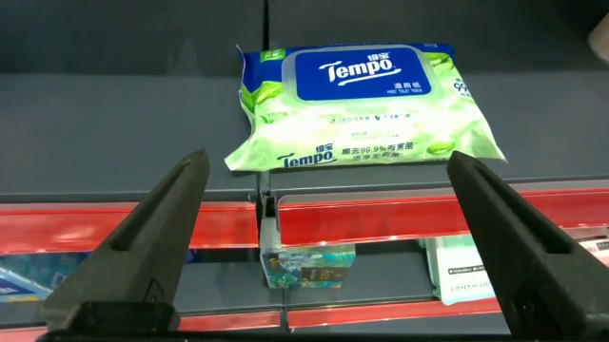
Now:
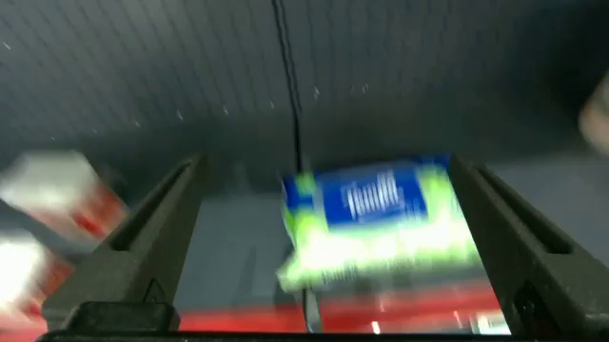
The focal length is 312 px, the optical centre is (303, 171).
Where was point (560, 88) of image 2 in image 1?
[570, 7]
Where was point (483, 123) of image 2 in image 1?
[485, 32]
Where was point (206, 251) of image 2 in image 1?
[132, 132]
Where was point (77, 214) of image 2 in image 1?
out of view
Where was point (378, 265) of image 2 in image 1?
[359, 150]
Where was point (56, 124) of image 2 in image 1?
out of view
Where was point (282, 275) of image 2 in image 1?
[230, 166]
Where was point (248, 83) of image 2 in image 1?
out of view
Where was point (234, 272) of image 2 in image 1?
[167, 157]
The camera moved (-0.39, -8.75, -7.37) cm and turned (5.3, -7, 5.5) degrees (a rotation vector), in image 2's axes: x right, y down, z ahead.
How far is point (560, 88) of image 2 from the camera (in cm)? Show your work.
Same point in image 1: (570, 7)
Lens distortion: small
With the camera's turn undone = (570, 7) rotated by (-5.3, 7, -5.5) degrees = (610, -2)
Shift in y = -2 - 88 = -90 px
Pixels from centre = -2 - 171 = -173 px
Depth = (focal length × move down - pixels from centre × move ahead) / shift = (312 × (-8.75) - (-173) × (-7.37)) / (-90) = (-2730 - 1275.01) / (-90) = -4005.01 / (-90) = 44.5 cm
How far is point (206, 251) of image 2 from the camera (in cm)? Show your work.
Same point in image 1: (132, 132)
Lens distortion: small
With the camera's turn undone = (132, 132) rotated by (-5.3, 7, -5.5) degrees = (178, 176)
Shift in y = 176 - 251 = -75 px
Pixels from centre = 176 - 171 = 5 px
Depth = (focal length × move down - pixels from centre × move ahead) / shift = (312 × (-8.75) - 5 × (-7.37)) / (-75) = (-2730 - (-36.85)) / (-75) = -2693.15 / (-75) = 35.9 cm
